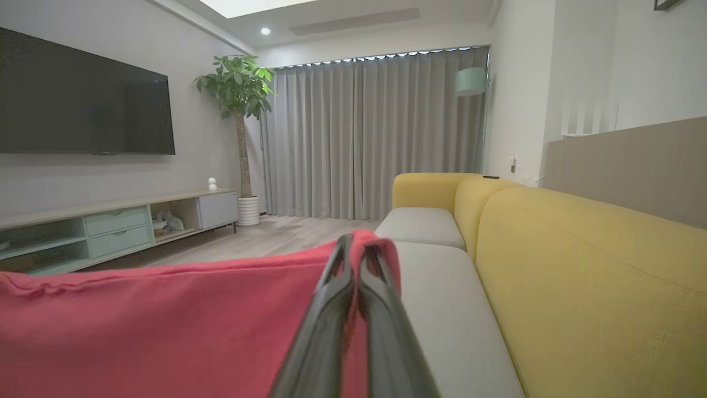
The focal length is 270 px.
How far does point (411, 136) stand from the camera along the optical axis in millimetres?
3261

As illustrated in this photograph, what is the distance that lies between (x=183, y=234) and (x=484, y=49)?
3.525 meters

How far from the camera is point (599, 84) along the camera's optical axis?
122.9 cm

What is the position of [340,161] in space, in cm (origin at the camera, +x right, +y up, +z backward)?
(-18.1, 77.5, -356.0)

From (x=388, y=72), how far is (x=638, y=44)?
2.507 meters

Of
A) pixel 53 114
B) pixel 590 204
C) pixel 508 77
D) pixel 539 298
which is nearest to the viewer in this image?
pixel 539 298

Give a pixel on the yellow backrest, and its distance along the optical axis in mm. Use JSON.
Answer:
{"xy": [580, 265], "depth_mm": 454}

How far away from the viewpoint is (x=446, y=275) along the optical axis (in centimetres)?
101.5

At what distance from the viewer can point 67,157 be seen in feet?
5.841

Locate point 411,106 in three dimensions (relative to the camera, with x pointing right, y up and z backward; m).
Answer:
(0.666, 1.339, -3.193)

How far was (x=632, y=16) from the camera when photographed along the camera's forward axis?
1.062 meters

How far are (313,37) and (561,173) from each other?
126.07 inches

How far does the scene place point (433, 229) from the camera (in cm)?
170.2

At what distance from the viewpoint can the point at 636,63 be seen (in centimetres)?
105.5

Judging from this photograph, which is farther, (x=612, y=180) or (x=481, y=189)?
(x=481, y=189)

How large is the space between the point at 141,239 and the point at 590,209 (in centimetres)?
253.8

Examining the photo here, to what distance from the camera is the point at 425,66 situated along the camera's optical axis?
3.076m

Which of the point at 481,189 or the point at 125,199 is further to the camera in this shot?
the point at 125,199
